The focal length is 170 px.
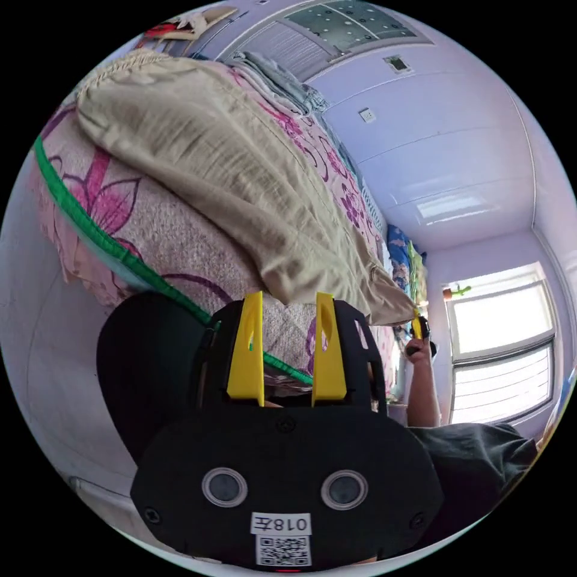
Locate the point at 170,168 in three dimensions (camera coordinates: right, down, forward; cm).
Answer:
(-12.5, -13.0, 11.9)

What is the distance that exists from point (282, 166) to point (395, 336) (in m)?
1.315

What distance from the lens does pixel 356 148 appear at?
1183 millimetres

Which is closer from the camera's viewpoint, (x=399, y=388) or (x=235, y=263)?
(x=235, y=263)

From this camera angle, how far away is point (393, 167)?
1.204m

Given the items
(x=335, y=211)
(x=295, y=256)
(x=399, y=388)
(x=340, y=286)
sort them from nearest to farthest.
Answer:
1. (x=295, y=256)
2. (x=340, y=286)
3. (x=335, y=211)
4. (x=399, y=388)

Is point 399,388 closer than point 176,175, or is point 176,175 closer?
point 176,175

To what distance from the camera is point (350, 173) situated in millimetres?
902

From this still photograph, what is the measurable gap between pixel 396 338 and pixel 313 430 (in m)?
1.393

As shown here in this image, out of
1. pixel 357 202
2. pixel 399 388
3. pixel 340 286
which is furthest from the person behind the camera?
pixel 399 388

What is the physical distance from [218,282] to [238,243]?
5.6cm

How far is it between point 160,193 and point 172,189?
0.016m

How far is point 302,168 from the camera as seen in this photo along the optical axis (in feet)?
1.014

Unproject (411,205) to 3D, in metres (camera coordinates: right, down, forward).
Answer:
(1.353, -0.980, 1.450)

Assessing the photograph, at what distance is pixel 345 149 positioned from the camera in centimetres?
112.5

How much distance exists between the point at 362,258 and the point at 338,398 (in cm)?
63.4

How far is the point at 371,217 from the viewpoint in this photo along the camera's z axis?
3.873 ft

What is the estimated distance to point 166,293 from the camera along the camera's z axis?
0.557 ft

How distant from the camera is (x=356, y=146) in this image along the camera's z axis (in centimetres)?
117.0

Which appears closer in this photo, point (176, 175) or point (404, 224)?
point (176, 175)

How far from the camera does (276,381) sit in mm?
336

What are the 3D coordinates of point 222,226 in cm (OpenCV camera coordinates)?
(-7.9, -7.7, 17.6)

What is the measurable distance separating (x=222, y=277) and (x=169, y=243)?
0.076m
